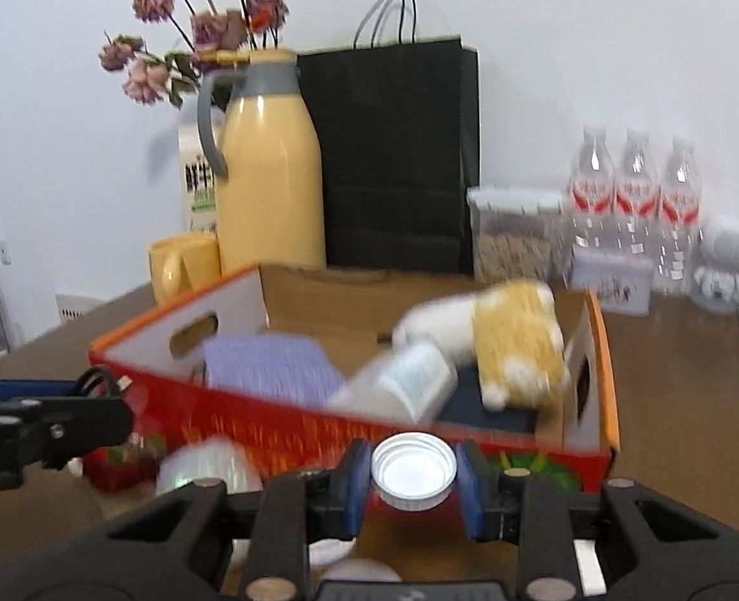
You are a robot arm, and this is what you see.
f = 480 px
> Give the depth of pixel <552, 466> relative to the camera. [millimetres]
183 mm.
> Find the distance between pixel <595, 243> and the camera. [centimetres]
57.5 cm or so.
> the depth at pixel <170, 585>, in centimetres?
Depth: 5.2 cm.
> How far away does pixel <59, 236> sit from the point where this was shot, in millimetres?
Roughly 1140 mm from the viewpoint.
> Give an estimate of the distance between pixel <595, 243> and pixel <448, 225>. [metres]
Close to 0.197 m.
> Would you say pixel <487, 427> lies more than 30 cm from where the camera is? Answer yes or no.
no
